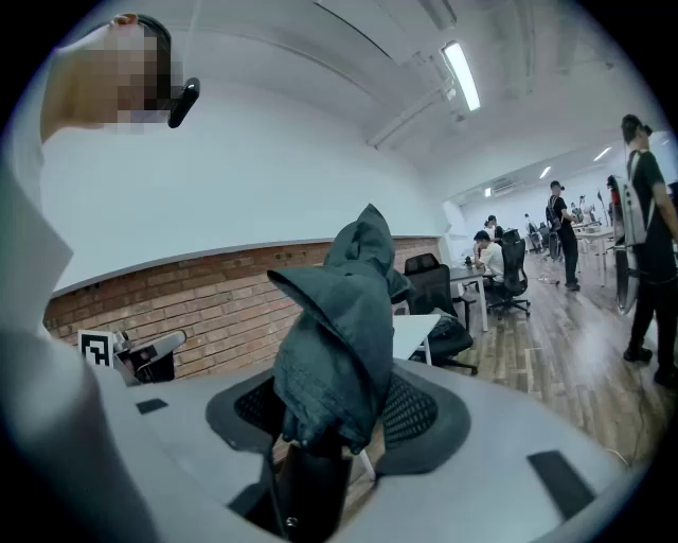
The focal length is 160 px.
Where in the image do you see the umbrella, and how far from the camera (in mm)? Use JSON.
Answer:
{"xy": [339, 308], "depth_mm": 81}

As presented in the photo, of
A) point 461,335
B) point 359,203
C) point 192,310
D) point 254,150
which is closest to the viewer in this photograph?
point 192,310

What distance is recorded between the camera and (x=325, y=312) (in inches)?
3.07

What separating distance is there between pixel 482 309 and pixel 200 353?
2.519m

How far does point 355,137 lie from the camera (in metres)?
1.577

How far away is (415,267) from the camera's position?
151.4 cm

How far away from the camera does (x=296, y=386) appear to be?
7.1 cm

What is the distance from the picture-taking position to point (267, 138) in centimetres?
87.7

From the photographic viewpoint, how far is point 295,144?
3.325ft

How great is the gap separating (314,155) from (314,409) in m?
1.494

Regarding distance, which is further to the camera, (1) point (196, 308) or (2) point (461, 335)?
(2) point (461, 335)

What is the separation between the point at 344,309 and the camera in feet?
0.268

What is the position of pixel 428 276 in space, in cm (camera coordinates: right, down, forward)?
(87.6, 0.6, 143.7)

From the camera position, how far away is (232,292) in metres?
0.760

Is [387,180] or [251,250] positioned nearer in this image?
[251,250]

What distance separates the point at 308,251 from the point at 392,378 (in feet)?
3.506

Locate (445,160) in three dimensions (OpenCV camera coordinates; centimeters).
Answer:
(206.0, -221.8, 234.7)

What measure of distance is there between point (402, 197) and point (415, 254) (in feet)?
2.613
